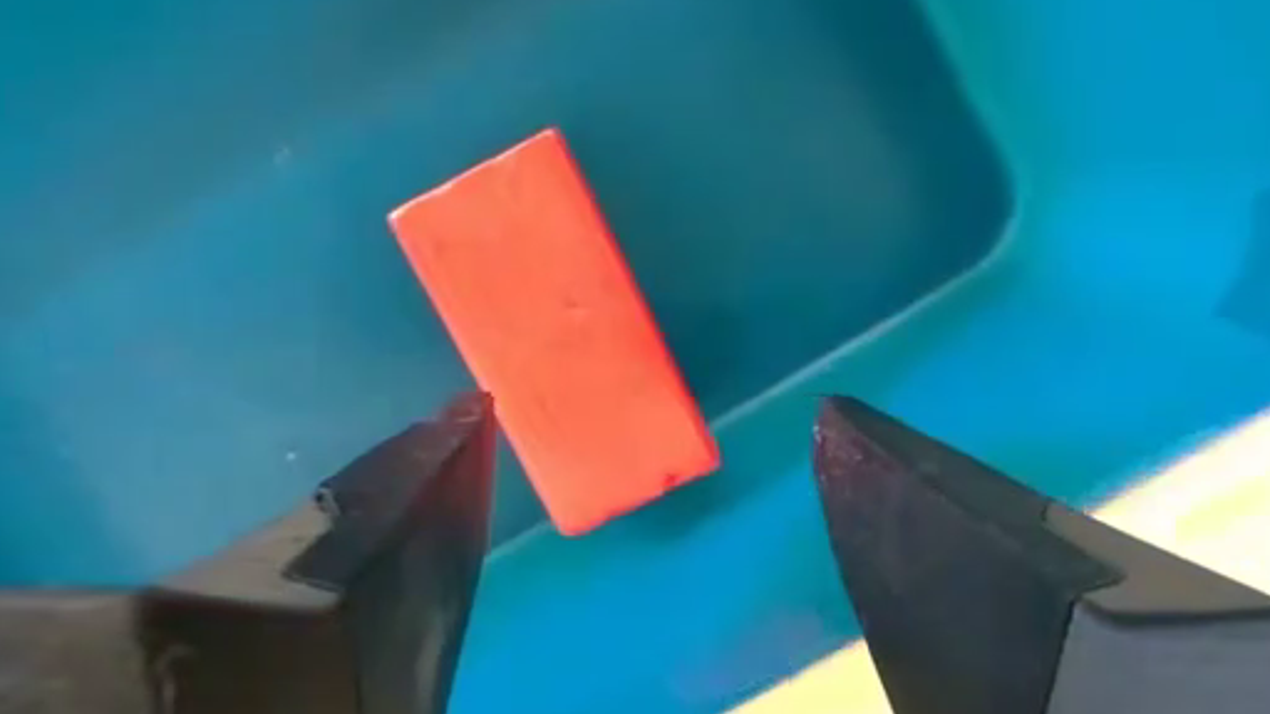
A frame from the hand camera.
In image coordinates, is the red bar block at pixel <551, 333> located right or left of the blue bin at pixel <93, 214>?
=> right
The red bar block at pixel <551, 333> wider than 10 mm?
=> yes
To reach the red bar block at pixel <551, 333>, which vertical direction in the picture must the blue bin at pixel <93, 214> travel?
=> down
